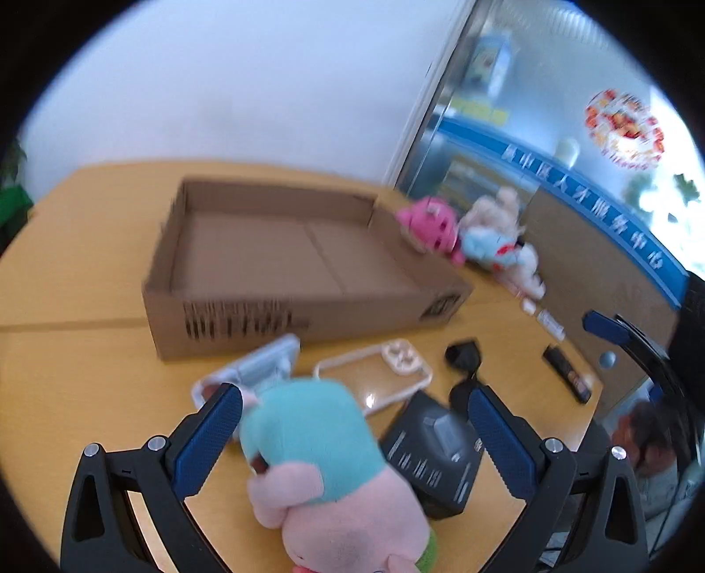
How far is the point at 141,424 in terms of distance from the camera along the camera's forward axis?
175 millimetres

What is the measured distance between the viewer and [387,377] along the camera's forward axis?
1.080 feet

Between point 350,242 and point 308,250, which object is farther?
point 350,242

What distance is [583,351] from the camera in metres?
0.592

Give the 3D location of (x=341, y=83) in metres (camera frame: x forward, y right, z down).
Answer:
(0.755, -0.048, -0.820)

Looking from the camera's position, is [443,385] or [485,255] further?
[485,255]

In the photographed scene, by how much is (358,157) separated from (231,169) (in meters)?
0.533

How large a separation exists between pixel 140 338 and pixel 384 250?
0.490m

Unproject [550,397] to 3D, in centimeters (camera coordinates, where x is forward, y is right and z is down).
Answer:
(41.1, 38.8, 18.3)

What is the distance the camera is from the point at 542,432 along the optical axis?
333 mm

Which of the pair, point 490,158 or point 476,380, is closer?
point 476,380

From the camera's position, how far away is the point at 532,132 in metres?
0.633

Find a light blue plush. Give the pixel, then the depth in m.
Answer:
[489,247], 0.623 m

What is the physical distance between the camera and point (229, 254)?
39.5 centimetres

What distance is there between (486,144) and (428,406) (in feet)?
3.282

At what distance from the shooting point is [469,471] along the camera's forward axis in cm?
18.8

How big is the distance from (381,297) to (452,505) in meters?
0.233

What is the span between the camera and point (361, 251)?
0.553 metres

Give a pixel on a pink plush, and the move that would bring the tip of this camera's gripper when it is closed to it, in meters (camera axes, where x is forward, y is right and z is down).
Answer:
(432, 225), offset (0.491, 0.191, -0.229)
